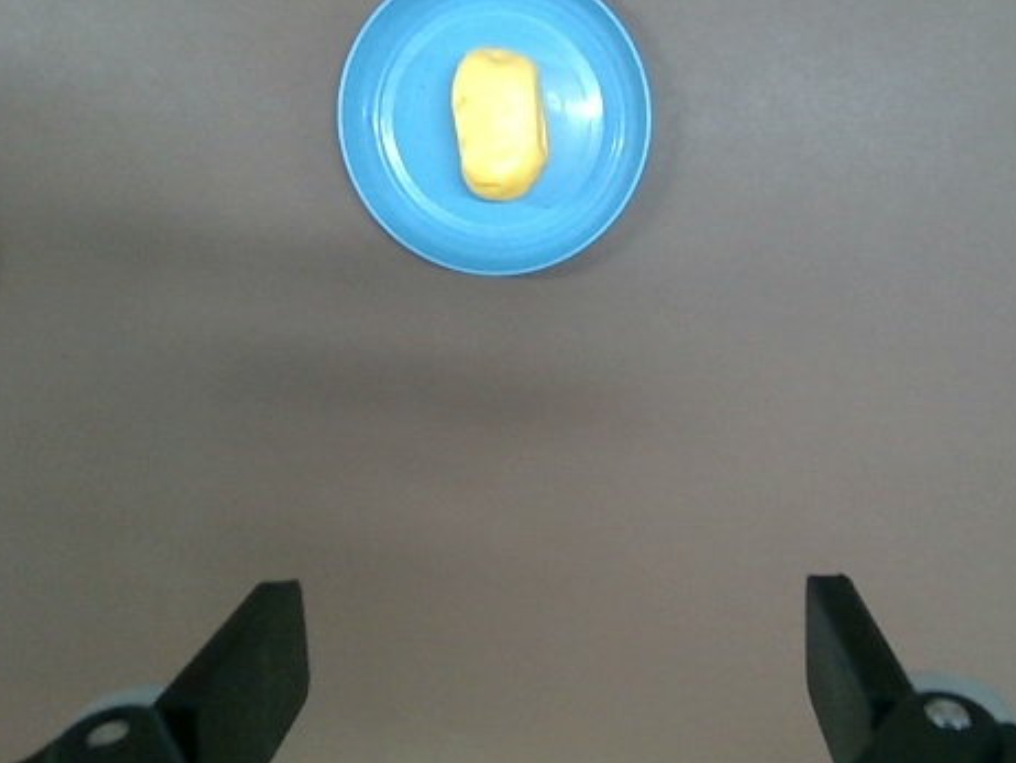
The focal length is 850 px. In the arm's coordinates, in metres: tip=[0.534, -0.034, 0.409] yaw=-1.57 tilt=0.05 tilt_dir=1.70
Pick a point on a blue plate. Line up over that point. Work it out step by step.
Blue plate: pixel (487, 3)
Going straight down, the gripper lands at: (617, 297)
Offset right in the picture ≈ -0.079 m
Offset up in the picture ≈ 0.190 m
Picture right, in the arm's axes = (cos(yaw), sin(yaw)) = (cos(-1.57), sin(-1.57)) = (0.001, -1.000)
Picture up, in the arm's axes = (-sin(yaw), cos(yaw)) = (1.000, 0.001)
Move = offset right × picture right + offset up × picture up = -0.079 × (0.001, -1.000) + 0.190 × (1.000, 0.001) = (0.190, 0.079) m
Target = tip + move = (0.534, -0.034) + (0.190, 0.079) = (0.724, 0.045) m
Length of the move = √(0.190² + 0.079²) = 0.206 m
Lined up before the move (within 0.02 m)? 0.206 ≥ 0.02, so no
